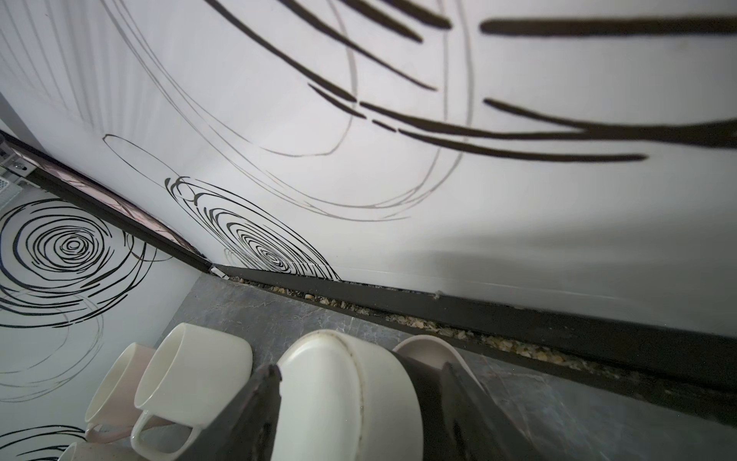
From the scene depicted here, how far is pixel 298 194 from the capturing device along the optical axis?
213 millimetres

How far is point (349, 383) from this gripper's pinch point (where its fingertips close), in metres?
0.006

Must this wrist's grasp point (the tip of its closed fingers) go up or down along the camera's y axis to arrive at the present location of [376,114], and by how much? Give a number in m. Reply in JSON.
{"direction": "up", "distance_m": 0.099}

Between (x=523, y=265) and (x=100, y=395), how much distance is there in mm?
489

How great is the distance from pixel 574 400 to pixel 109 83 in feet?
1.189

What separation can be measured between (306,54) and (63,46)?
8.21 inches

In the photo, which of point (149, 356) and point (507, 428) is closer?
point (507, 428)

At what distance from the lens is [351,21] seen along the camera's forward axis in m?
0.089

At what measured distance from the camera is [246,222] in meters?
0.343

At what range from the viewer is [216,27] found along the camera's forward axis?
0.376 feet

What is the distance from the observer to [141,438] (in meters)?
0.266

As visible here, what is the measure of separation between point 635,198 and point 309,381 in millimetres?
142

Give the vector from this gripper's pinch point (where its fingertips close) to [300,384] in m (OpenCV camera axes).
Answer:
(-0.025, 0.013, 0.018)

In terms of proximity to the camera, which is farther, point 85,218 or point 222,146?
point 85,218

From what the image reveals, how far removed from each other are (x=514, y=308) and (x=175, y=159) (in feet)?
1.118

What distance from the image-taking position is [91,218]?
0.599 metres

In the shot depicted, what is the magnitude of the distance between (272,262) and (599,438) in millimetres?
414

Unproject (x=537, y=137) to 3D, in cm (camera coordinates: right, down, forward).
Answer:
(6.4, -3.1, 9.2)

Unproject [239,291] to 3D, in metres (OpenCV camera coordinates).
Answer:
(-0.221, 0.106, 0.472)

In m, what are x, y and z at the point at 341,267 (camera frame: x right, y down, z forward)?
(-0.022, 0.042, 0.305)

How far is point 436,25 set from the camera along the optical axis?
0.259 feet

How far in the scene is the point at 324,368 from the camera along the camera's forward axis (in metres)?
0.108

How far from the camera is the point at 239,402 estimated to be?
0.234ft

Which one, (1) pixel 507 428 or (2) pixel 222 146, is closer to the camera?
(1) pixel 507 428

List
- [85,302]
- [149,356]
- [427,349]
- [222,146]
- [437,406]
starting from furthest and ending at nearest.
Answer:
[85,302] > [149,356] > [222,146] > [427,349] > [437,406]

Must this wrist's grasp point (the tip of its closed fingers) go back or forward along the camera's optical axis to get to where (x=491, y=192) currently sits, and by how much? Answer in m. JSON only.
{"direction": "forward", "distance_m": 0.026}

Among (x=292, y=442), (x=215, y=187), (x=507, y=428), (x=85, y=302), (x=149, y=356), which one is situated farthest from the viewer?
(x=85, y=302)
